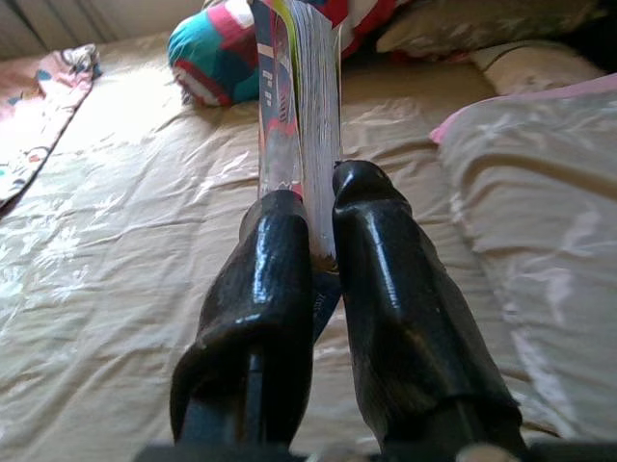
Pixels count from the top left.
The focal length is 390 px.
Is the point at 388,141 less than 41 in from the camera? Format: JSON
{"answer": true}

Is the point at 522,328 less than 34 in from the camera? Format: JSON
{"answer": true}

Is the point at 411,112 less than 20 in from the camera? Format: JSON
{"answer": false}

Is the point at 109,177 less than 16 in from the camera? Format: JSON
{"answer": false}

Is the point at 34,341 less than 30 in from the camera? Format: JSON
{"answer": true}

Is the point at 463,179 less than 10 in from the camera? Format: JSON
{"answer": false}

